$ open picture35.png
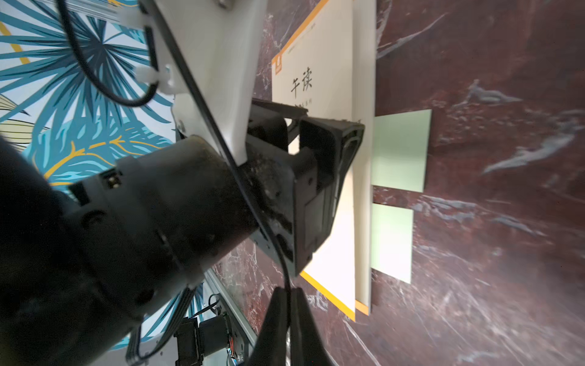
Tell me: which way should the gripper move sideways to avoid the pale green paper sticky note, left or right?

left

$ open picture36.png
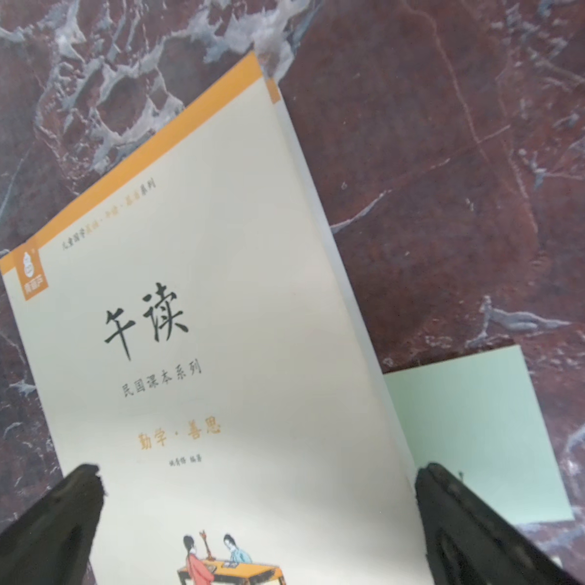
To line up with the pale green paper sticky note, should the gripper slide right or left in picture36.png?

right

